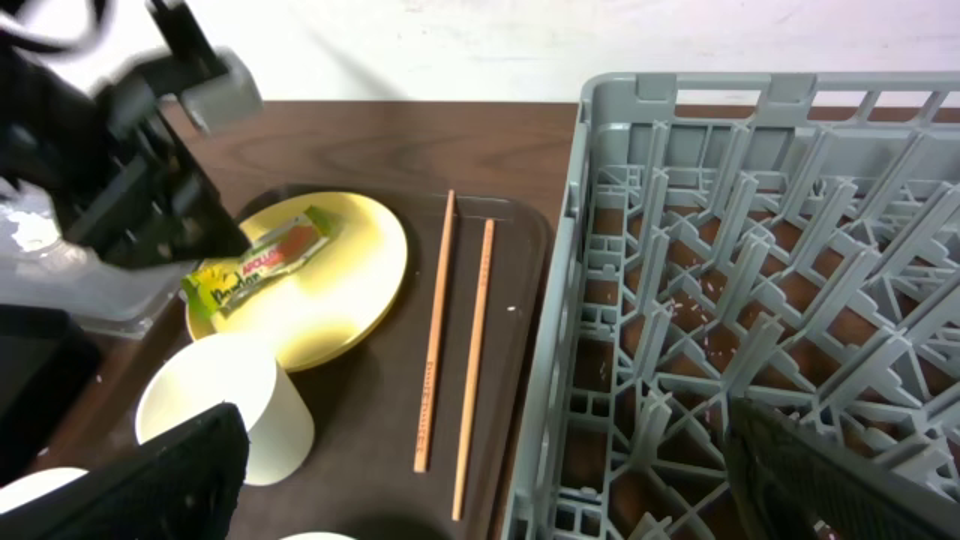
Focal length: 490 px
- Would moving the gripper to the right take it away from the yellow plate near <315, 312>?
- Yep
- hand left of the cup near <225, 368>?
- Nope
